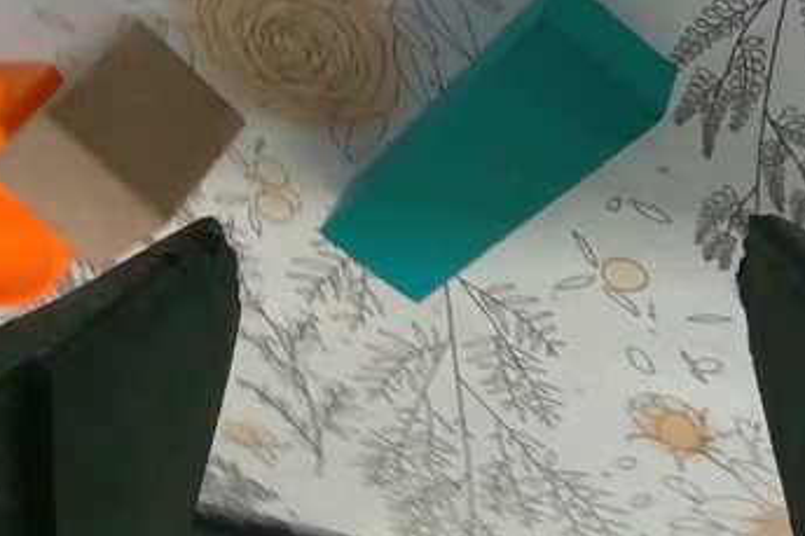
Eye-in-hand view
Hey, how wide's the teal block at (565, 85)?
Answer:
2.6 cm.
